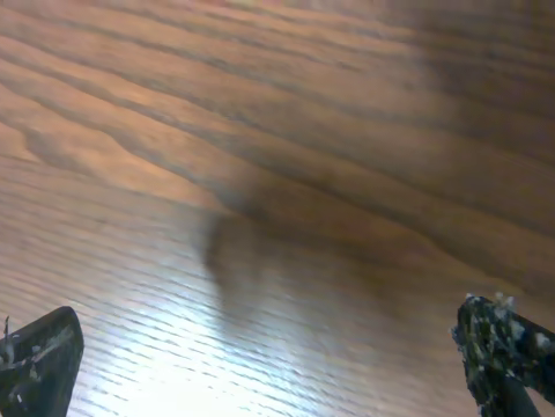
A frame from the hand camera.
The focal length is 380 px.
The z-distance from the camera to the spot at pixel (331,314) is 14.4 cm.
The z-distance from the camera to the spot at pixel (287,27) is 15.5 cm.
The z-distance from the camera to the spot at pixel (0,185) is 15.9 cm.
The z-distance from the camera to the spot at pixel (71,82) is 16.1 cm.
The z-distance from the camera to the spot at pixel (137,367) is 14.8 cm.
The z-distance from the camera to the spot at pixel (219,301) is 14.7 cm.
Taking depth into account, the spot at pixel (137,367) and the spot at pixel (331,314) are 8.0 cm apart.
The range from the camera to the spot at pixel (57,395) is 8.3 cm.
